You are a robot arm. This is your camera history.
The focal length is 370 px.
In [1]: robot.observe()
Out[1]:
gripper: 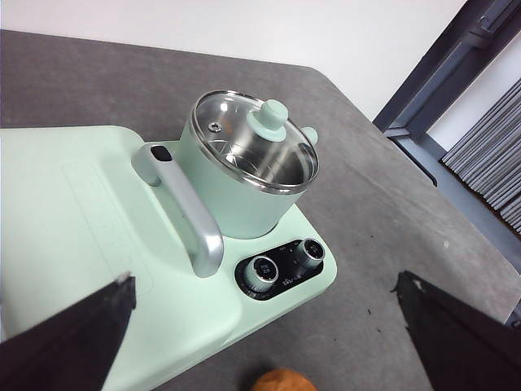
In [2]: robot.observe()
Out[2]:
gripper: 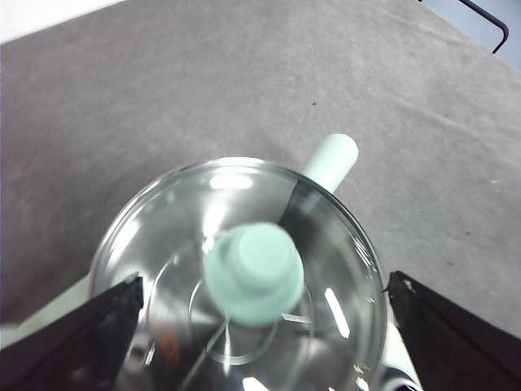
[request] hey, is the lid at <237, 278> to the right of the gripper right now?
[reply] no
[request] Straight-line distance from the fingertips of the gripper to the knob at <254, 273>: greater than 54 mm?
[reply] no
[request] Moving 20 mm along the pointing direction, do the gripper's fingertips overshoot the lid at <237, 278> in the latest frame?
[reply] no
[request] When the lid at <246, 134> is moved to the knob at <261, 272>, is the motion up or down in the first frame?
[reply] down
